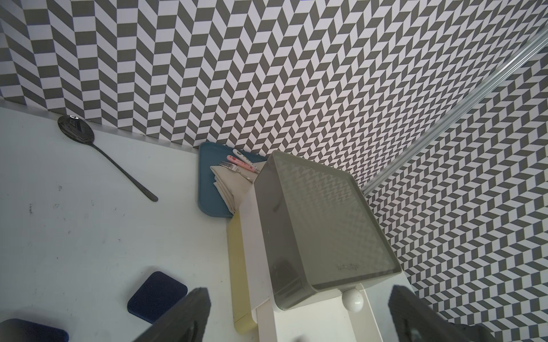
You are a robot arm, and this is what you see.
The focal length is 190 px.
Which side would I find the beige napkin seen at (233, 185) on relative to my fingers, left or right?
Left.
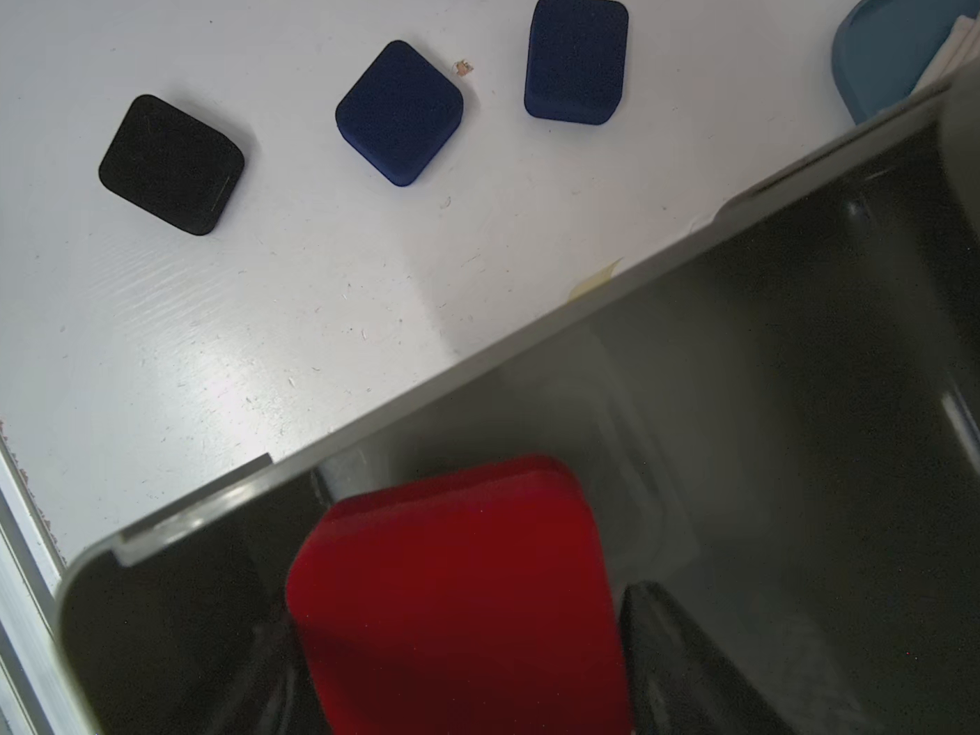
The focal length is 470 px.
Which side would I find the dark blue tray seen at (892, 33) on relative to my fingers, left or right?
Right.
